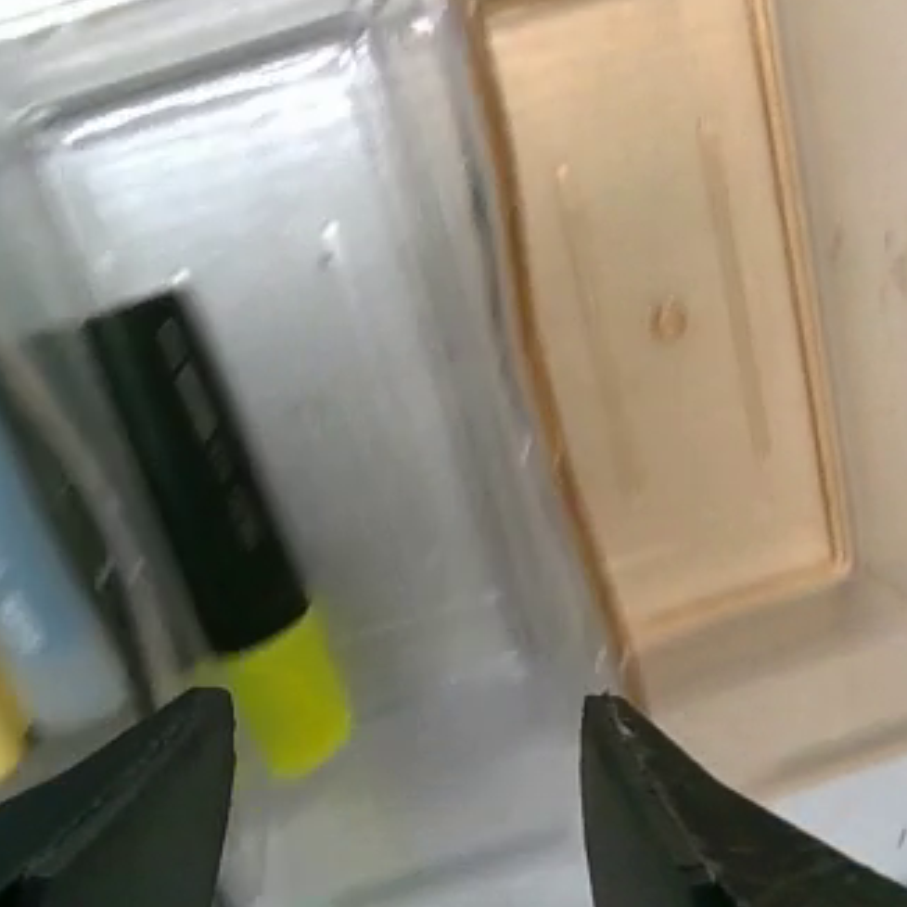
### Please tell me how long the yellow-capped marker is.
around 105 mm

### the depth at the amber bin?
around 252 mm

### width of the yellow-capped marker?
around 21 mm

